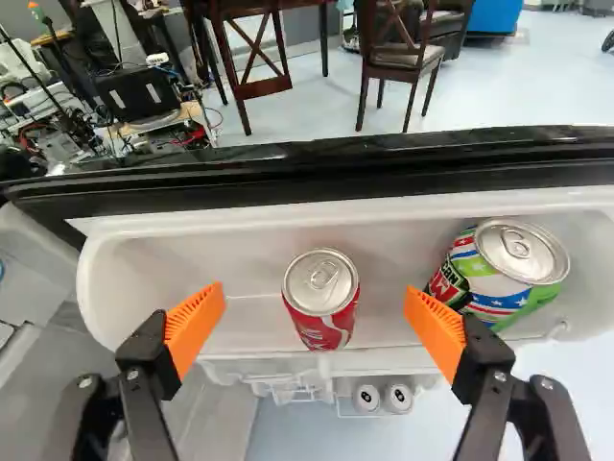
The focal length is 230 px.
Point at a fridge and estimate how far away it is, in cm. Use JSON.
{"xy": [158, 232], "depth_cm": 15.3}
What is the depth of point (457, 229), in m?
0.172
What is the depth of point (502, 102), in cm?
186.4
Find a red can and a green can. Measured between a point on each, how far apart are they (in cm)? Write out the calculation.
Red can: pixel (320, 288), depth ≈ 15.6 cm
Green can: pixel (504, 268), depth ≈ 13.7 cm
Offset across the image ≈ 11.1 cm
Depth offset = 15.6 − 13.7 = 1.9 cm
Distance = √(offset across the image² + depth offset²) = √(11.1² + 1.9²) = 11.3 cm
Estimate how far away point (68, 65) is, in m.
1.638
